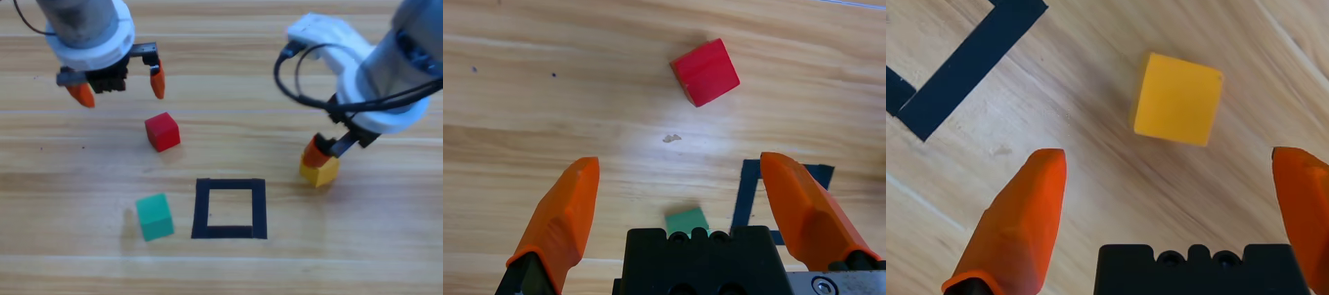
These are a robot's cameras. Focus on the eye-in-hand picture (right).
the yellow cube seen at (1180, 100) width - 39 millimetres
